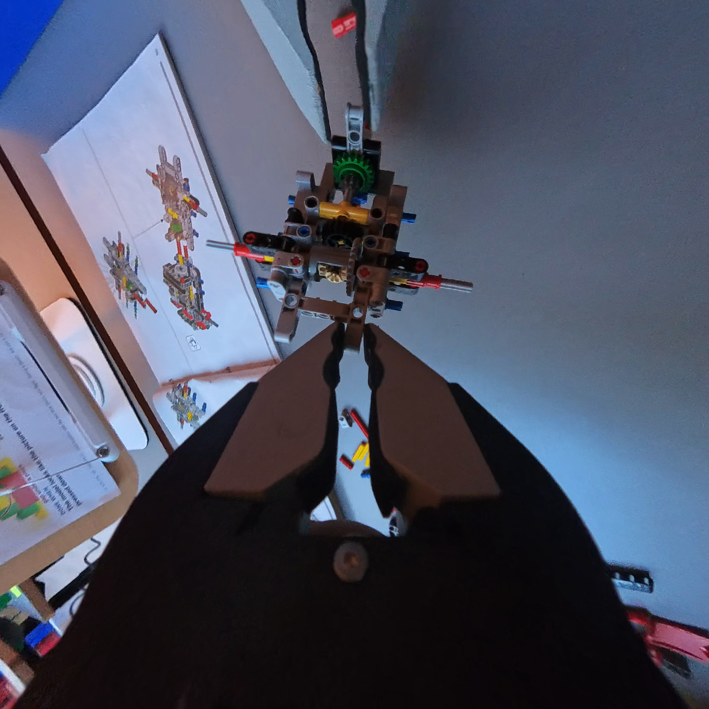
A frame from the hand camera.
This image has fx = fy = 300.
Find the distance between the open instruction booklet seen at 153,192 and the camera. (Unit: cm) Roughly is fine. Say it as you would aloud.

Twenty-seven centimetres

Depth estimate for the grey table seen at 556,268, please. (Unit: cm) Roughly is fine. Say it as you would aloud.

Seventeen centimetres

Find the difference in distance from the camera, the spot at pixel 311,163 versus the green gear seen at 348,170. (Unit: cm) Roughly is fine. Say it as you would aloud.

Six centimetres

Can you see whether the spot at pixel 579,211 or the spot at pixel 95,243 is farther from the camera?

The spot at pixel 95,243

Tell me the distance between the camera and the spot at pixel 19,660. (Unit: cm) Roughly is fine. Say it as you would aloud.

One hundred eight centimetres

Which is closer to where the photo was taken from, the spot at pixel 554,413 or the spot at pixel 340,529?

The spot at pixel 554,413

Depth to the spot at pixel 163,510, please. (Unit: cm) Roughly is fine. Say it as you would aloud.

Six centimetres

